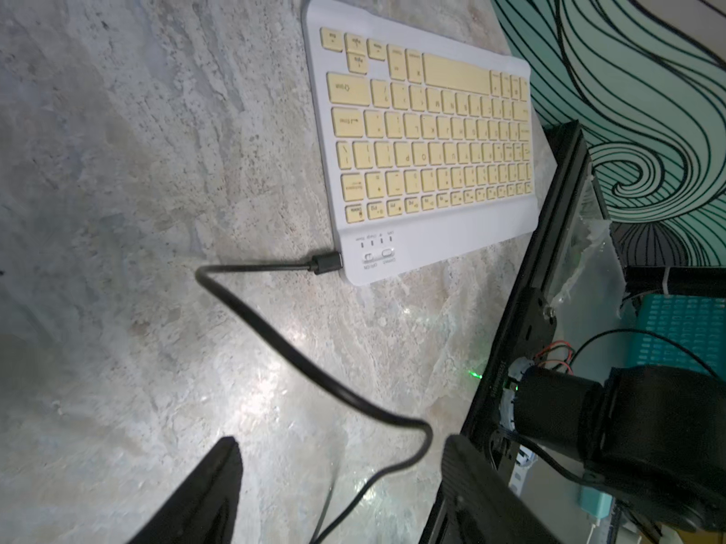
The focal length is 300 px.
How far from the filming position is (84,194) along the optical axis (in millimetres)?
107

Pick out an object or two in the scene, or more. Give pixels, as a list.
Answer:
- black cable (286, 353)

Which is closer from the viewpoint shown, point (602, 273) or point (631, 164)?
point (631, 164)

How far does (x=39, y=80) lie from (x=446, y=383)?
0.278 meters

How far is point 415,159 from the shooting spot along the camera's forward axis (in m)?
0.221

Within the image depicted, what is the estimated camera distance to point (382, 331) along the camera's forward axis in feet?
0.674

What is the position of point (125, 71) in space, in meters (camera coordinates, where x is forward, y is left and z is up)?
(0.113, 0.093, 0.073)

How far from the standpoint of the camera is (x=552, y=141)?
1.302ft

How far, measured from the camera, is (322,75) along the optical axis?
0.171 m

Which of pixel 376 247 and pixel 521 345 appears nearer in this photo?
pixel 376 247

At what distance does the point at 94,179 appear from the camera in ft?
0.355

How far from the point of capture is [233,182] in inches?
5.50

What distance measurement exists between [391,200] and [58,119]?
0.165 meters

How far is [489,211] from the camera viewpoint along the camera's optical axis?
0.921 feet

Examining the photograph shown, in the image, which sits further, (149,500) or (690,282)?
(690,282)

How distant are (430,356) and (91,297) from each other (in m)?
0.209

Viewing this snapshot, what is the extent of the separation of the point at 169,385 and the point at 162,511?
74 mm

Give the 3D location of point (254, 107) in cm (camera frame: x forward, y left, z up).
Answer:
(14.6, 5.3, 7.5)
